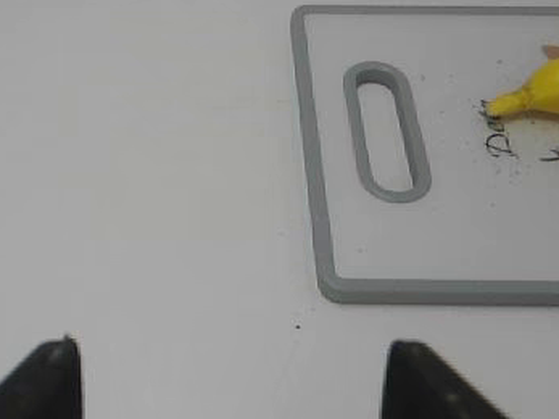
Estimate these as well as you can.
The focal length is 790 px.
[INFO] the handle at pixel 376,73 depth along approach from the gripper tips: 384 millimeters
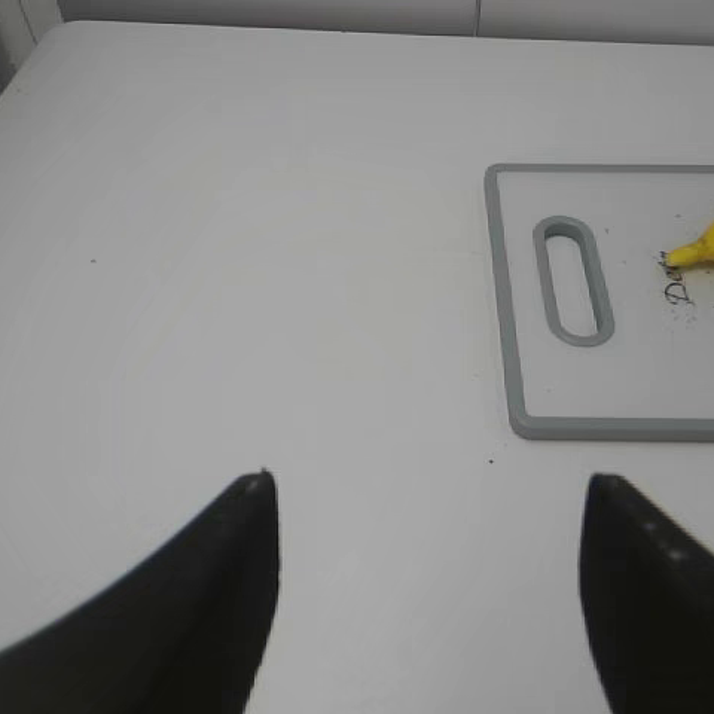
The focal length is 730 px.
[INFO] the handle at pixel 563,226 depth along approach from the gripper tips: 383 millimeters
